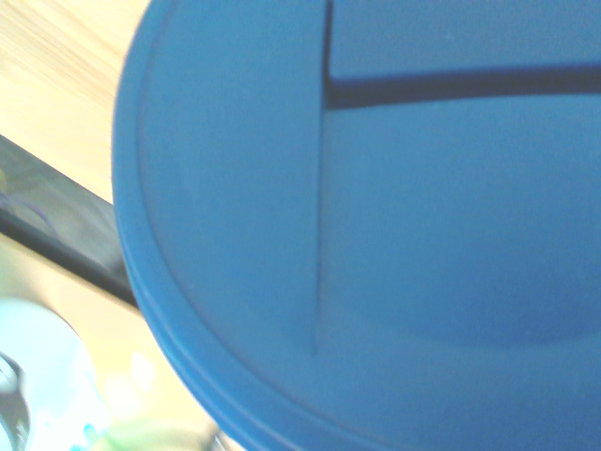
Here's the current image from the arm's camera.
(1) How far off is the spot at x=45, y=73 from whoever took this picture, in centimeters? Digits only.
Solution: 37.1
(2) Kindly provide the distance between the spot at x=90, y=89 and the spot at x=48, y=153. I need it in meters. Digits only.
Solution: 0.057
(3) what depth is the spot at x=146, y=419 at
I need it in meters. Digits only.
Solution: 0.584
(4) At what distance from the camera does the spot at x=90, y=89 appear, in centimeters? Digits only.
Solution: 37.4
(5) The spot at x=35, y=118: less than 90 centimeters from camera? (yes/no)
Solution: Yes.
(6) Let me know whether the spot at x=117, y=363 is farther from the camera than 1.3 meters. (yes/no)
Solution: No.
